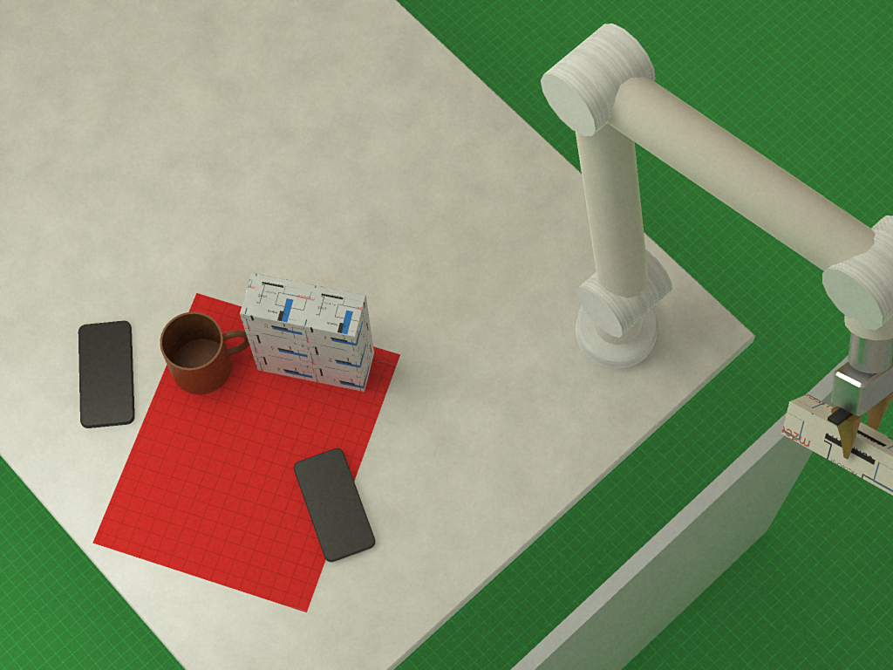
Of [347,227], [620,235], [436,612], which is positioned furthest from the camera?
[347,227]

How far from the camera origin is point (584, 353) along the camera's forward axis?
8.182 ft

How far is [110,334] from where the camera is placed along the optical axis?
8.238ft

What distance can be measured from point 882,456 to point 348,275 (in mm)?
853

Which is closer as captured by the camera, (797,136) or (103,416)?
(103,416)

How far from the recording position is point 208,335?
2.49m

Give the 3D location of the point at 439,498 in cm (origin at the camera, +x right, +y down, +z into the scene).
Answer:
(-0.9, 22.8, 242.0)

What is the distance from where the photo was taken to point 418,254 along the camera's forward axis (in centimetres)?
256.1

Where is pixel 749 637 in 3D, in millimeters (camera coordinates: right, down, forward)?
(523, 521, 2999)

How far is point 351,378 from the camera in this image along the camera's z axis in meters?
2.44

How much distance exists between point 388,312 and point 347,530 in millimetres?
334

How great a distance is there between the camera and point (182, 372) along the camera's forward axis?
7.880 ft

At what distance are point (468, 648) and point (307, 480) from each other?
0.71 m

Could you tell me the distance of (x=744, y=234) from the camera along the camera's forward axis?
3287 mm

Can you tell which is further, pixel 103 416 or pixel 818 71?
pixel 818 71

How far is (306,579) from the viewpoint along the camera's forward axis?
2378 mm

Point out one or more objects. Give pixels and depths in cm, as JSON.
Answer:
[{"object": "box", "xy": [308, 331], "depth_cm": 230.7}]

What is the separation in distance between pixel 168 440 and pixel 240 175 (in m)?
0.43
